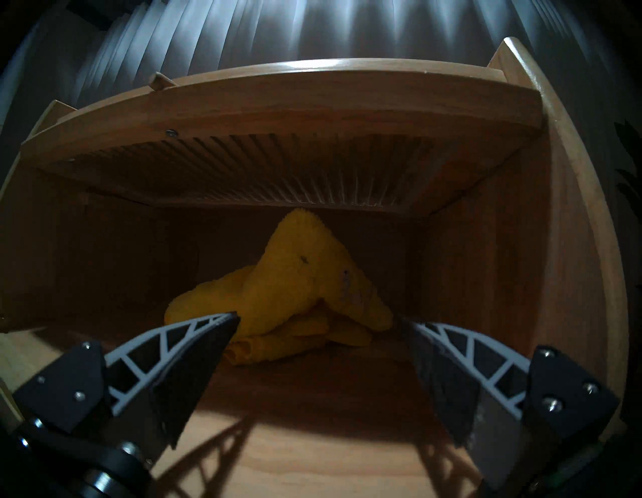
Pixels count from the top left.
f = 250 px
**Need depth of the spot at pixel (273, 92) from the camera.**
4.1 in

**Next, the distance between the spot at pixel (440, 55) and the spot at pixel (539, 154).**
45.3 in

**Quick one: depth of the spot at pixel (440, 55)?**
34.4 in

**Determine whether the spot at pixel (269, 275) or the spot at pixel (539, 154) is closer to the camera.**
the spot at pixel (539, 154)

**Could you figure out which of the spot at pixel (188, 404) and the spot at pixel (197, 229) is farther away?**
the spot at pixel (197, 229)

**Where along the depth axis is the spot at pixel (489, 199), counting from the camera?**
6.0 in

